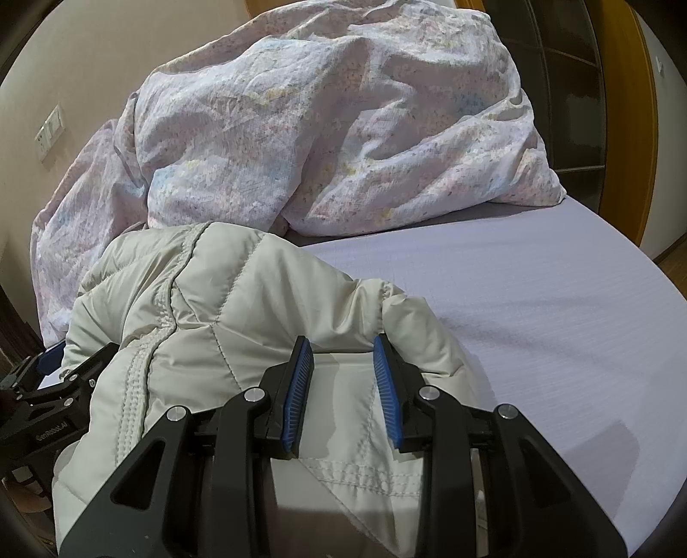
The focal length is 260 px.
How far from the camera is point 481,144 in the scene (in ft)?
0.783

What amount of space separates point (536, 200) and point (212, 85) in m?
0.418

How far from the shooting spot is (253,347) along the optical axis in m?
0.115

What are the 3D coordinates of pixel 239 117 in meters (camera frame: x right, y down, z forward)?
(-0.113, -0.182, 0.237)

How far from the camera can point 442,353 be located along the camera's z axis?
4.30 inches

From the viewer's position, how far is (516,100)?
24.5 cm

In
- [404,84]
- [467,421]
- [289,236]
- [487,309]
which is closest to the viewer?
[467,421]

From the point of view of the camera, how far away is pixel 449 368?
10.6 cm

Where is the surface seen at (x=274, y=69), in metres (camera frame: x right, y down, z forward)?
(-0.075, -0.234, 0.217)

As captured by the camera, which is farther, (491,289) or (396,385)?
(491,289)

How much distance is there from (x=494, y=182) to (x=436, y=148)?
7.5 centimetres

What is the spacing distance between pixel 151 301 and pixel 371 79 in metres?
0.283

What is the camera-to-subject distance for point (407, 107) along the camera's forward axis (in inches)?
9.10

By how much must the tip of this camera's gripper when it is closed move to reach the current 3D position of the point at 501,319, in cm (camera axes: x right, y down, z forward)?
(11.5, -0.9, 3.6)

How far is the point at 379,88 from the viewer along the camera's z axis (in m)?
0.224

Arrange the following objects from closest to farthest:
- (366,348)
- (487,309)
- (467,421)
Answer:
(467,421), (366,348), (487,309)

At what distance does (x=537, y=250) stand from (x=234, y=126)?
346 mm

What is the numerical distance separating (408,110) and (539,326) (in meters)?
0.241

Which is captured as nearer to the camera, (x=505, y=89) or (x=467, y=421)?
(x=467, y=421)

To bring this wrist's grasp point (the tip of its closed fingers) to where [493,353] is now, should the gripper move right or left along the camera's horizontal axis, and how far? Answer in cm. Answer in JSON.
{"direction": "right", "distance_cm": 9.8}

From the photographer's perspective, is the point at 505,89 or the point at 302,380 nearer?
the point at 302,380

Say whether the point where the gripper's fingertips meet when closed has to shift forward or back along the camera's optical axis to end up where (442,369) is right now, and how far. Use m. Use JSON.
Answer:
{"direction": "back", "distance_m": 0.023}

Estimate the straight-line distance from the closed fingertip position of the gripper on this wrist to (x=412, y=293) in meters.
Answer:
0.102

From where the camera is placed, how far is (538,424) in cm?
10.2

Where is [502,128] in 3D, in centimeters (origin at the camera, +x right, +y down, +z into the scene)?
(19.2, -18.3, 23.5)

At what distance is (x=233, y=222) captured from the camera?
0.940ft

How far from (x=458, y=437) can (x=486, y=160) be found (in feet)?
0.923
